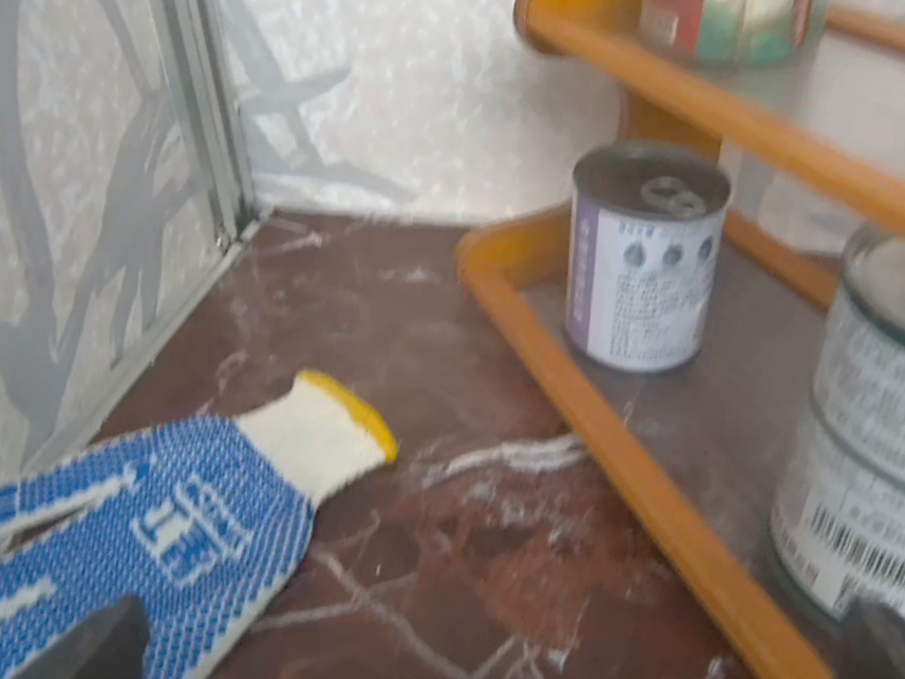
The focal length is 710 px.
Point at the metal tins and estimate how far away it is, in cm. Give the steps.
Pixel: (648, 258)
Opposite edges: (571, 253), (716, 262)
Apparent size = sqrt((716 - 571)^2 + (262 - 253)^2) = 145 px
Actual size: about 6.8 cm
Distance = focal length * actual size / apparent size = 710 * 6.8 / 145 = 33.3 cm
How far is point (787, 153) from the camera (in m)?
0.23
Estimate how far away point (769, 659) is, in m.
0.23
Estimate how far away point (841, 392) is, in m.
0.22
